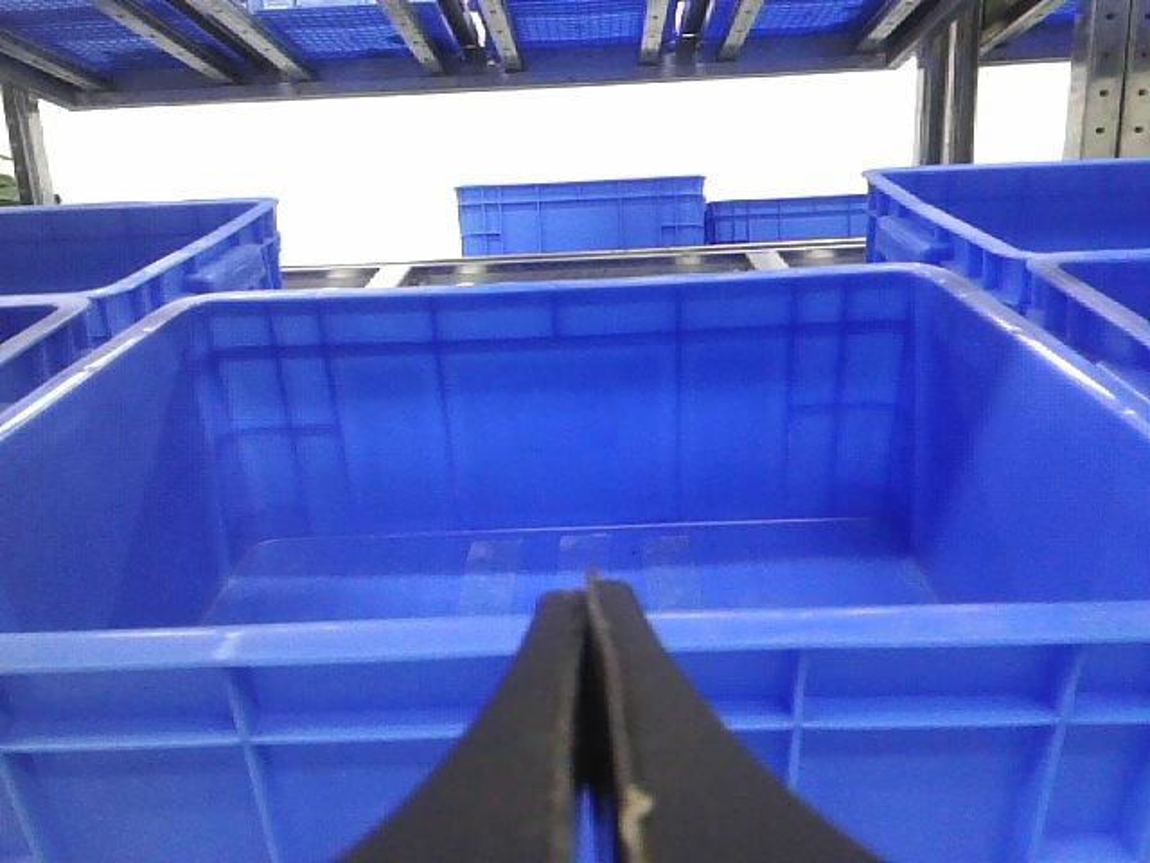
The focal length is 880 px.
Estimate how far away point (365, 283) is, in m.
1.16
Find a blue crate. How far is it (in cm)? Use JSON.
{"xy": [656, 211], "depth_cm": 154.4}
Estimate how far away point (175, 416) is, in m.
0.47
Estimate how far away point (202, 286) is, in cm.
62.8
